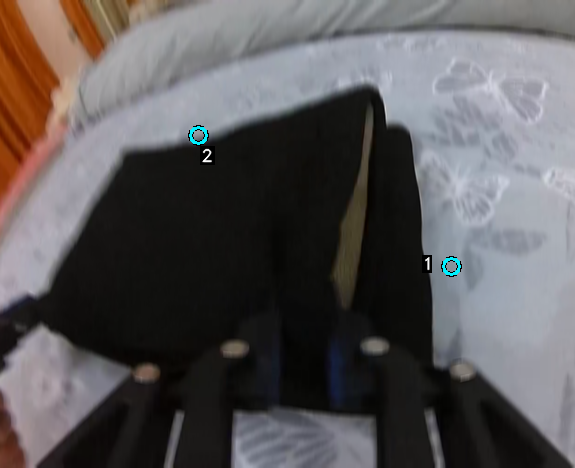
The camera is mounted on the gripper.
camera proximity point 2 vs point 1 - Point 1.
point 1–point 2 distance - 340 mm.
